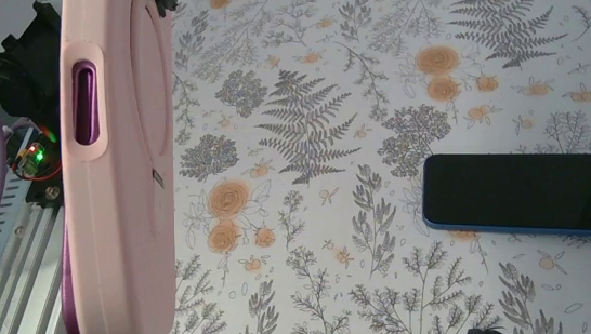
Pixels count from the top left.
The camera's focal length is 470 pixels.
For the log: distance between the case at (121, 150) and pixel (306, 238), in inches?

12.2 inches

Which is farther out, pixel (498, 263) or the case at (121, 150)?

Pixel (498, 263)

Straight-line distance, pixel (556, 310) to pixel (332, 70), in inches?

12.0 inches

